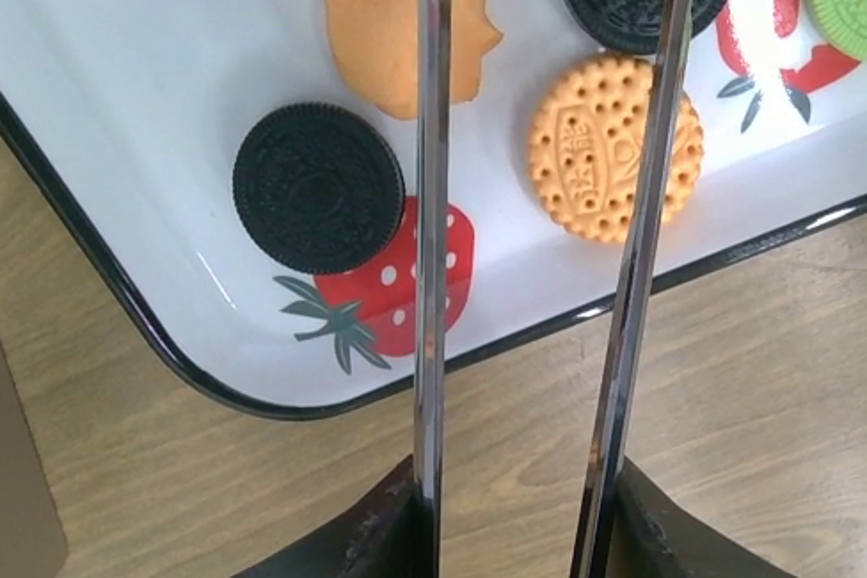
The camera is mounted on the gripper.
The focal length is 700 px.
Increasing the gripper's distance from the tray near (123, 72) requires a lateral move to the right.
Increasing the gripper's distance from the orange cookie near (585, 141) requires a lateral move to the left.
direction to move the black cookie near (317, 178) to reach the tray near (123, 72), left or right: left
